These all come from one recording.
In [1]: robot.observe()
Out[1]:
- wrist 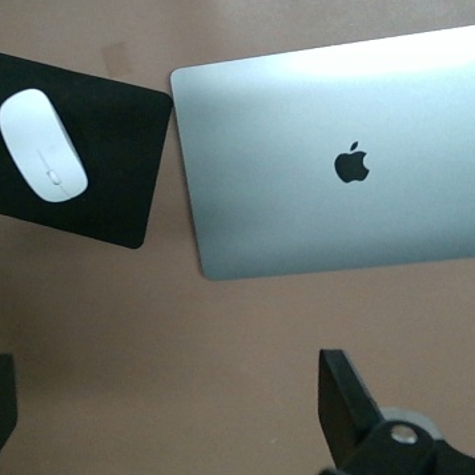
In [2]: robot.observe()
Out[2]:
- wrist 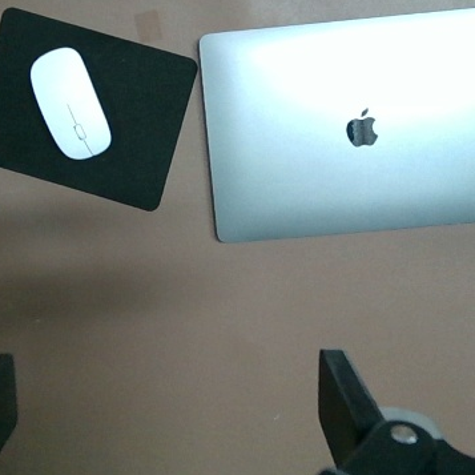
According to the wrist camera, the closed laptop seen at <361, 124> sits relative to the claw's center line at 0.075 m up.
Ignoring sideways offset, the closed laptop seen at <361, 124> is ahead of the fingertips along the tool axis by 0.356 m.
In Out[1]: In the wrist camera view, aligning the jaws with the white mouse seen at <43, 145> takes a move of 0.139 m left and 0.055 m up.
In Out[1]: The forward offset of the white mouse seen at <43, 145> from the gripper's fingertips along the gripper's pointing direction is 0.324 m.
